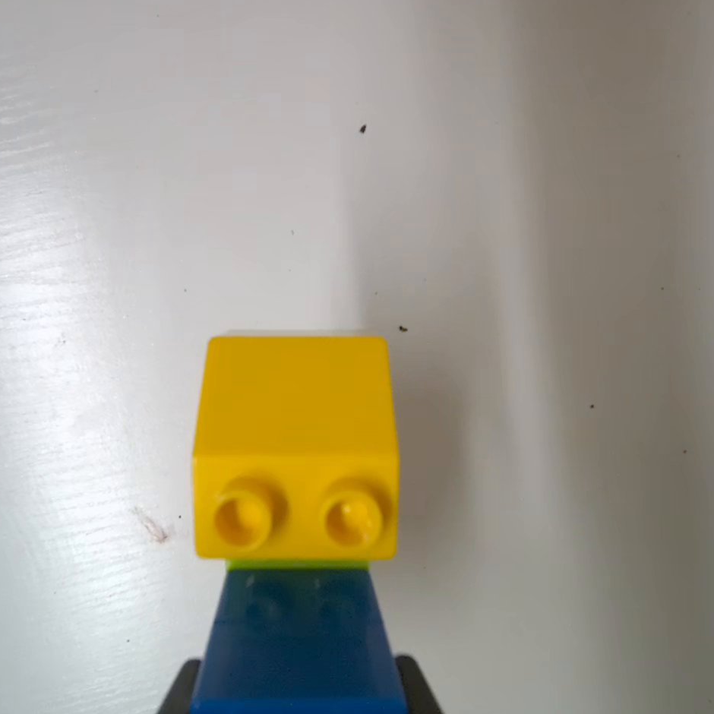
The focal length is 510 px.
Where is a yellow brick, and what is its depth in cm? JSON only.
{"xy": [293, 432], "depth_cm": 8.6}
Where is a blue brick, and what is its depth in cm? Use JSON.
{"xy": [298, 707], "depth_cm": 7.1}
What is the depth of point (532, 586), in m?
0.22
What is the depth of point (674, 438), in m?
0.21
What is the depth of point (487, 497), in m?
0.21
